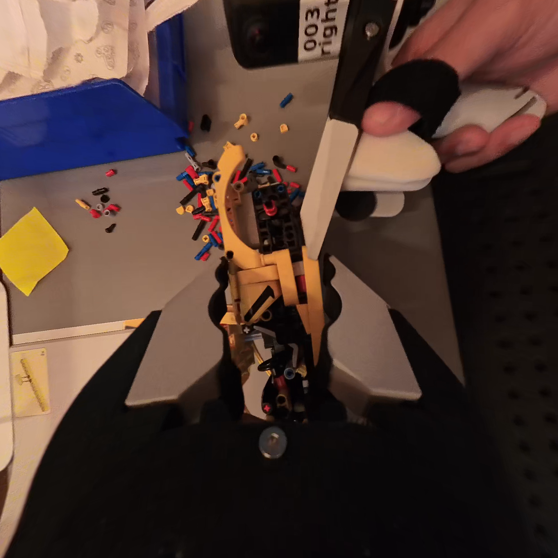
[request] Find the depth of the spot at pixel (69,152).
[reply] 24.8 centimeters.
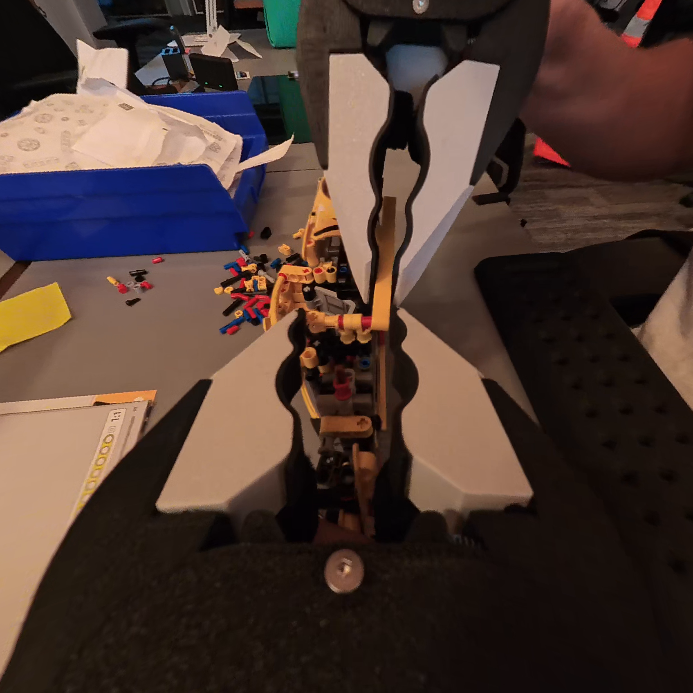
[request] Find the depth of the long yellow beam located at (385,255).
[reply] 16.6 centimeters.
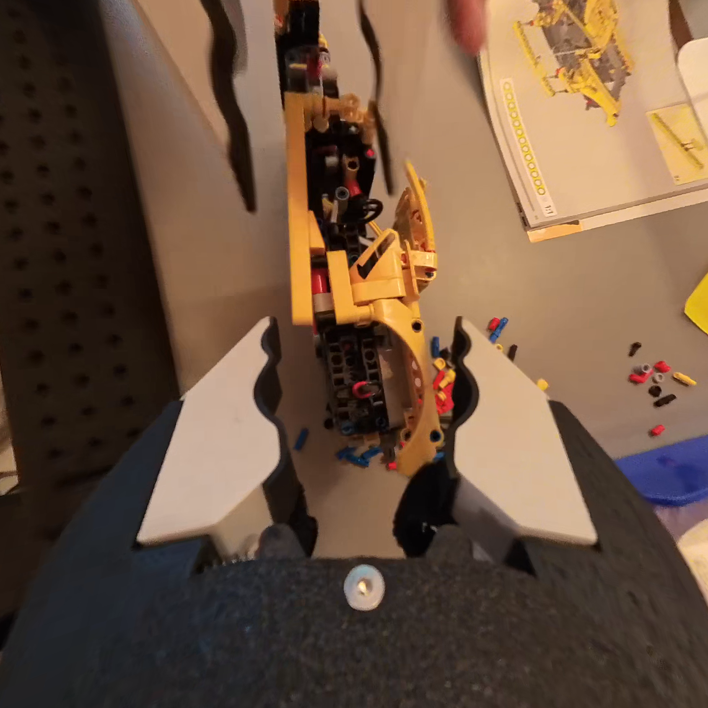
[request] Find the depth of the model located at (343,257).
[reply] 14.0 centimeters.
